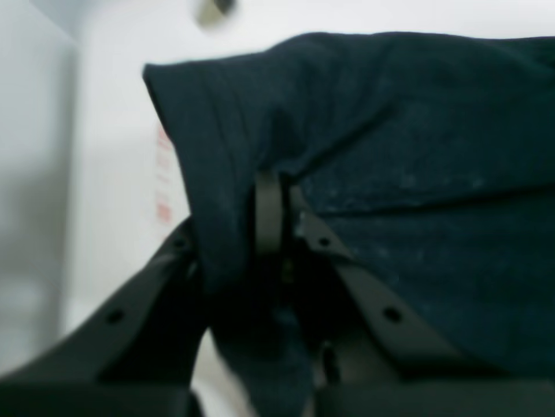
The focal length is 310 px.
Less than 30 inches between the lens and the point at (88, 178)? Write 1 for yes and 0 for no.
1
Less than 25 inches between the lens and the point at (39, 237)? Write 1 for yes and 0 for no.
1
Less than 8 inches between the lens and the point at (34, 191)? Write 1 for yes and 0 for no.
0
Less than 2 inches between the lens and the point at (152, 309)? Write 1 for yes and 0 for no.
0
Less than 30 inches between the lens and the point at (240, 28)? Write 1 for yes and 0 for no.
1
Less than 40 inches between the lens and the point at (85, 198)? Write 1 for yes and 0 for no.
1
